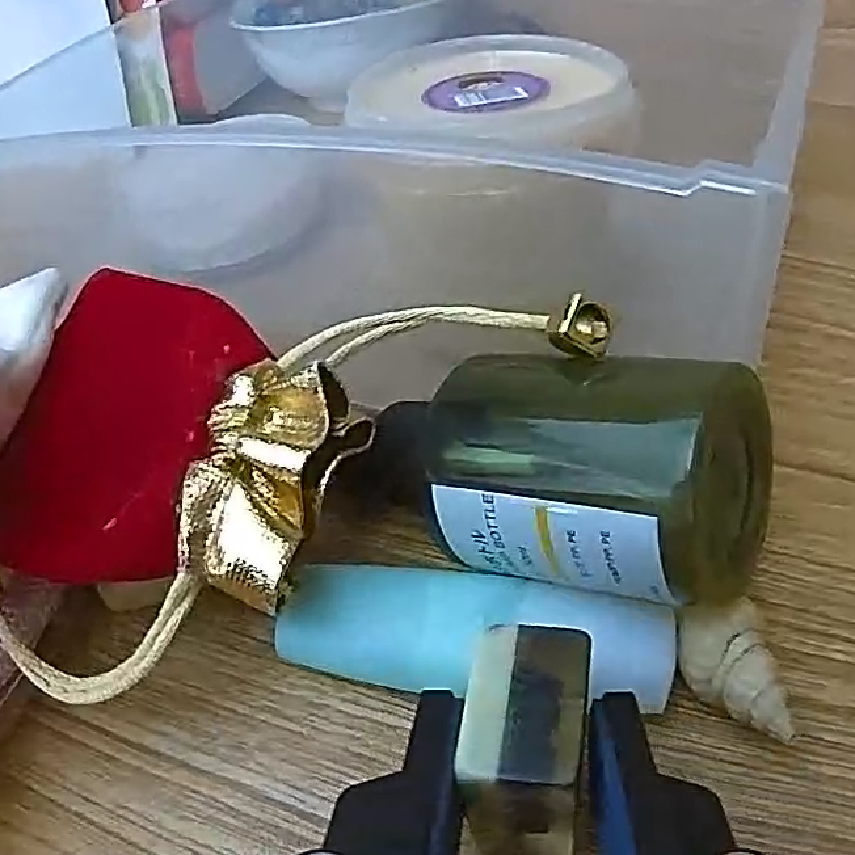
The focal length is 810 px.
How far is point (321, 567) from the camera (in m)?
0.151
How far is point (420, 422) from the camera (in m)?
0.153
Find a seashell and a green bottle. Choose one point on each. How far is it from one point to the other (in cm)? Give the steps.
Seashell: pixel (748, 673), depth ~ 13.0 cm
Green bottle: pixel (609, 474), depth ~ 12.2 cm
Gap across the image ~ 4.1 cm
Depth gap = 13.0 - 12.2 = 0.8 cm
Distance = sqrt(gap across the image**2 + depth gap**2) = sqrt(4.1**2 + 0.8**2) = 4.2 cm
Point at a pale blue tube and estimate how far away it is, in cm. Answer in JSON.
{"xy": [388, 637], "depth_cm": 13.8}
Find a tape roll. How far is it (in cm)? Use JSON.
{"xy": [484, 87], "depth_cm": 16.8}
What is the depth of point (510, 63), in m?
0.176
